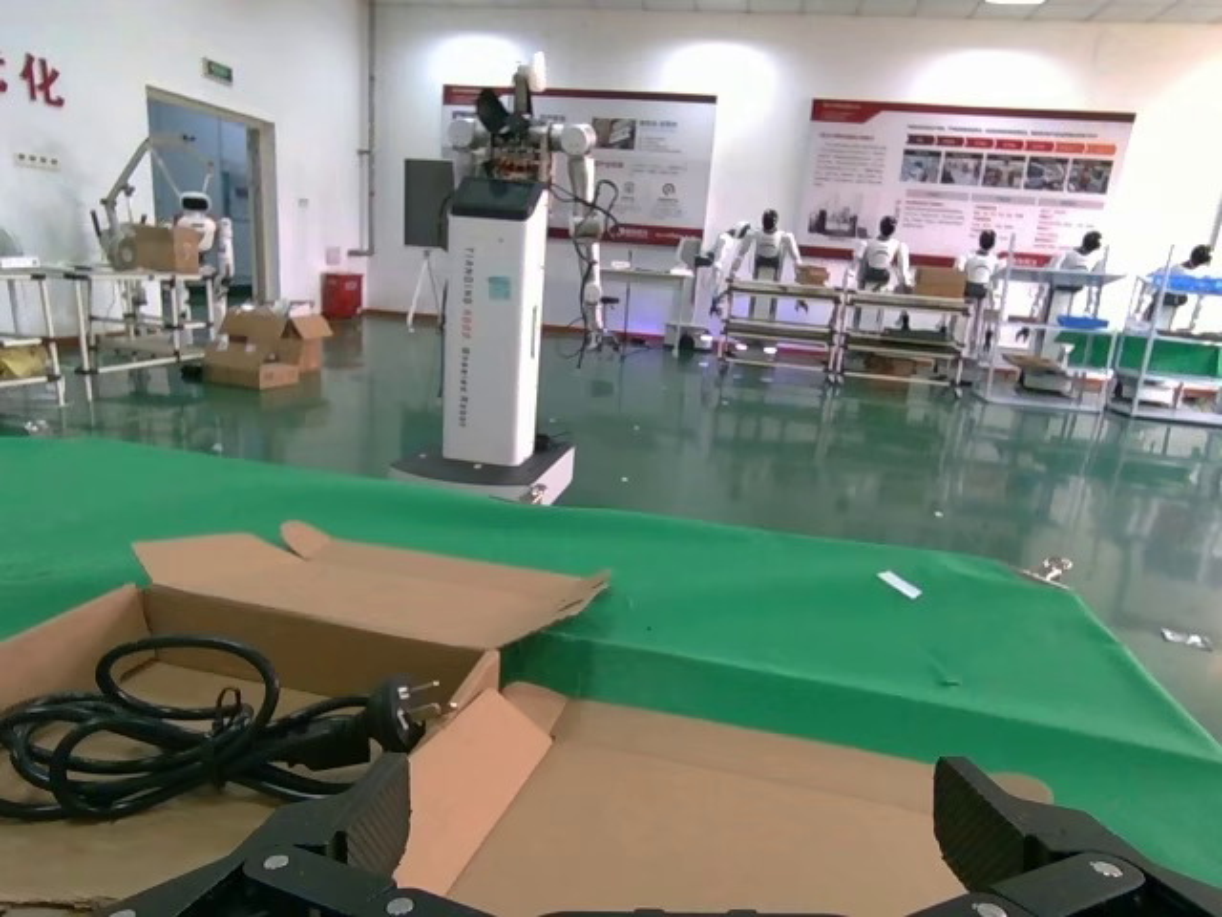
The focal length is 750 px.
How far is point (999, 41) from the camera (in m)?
5.605
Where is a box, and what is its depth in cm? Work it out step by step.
Location: (936, 281)
Endpoints: (914, 280), (965, 284)
Size in pixels = √((965 - 914)² + (284 - 280)²) = 51 px
True size ≈ 37.0 cm
Distance = focal length × true size / size in pixels = 750 × 37.0 / 51 = 544.1 cm
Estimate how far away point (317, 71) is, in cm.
616.9
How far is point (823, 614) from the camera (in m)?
0.608
